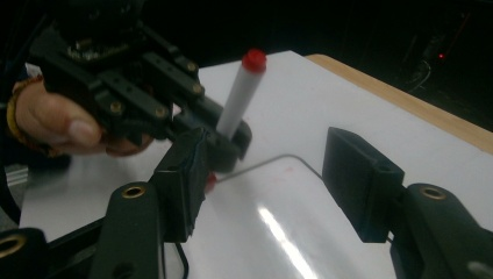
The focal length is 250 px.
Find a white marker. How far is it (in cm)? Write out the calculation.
Location: (249, 76)
Opposite edges: (231, 89), (251, 97)
Size in pixels = √((251 - 231)² + (97 - 89)²) = 22 px
Actual size ≈ 1.0 cm
Depth = focal length × actual size / size in pixels = 250 × 1.0 / 22 = 11.4 cm
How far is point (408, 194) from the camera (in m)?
0.067
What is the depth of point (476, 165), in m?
0.299
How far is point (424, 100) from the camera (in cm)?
165.9
